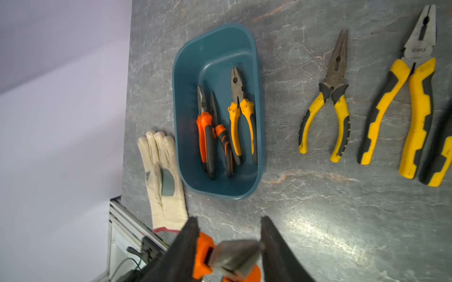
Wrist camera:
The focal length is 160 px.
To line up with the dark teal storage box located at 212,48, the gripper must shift left.
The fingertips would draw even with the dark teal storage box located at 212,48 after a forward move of 25.8 cm.
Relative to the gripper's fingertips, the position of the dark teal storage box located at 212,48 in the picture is higher.
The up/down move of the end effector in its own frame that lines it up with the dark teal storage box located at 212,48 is 9.3 cm up.
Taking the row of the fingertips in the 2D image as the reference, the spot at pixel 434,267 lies below it.
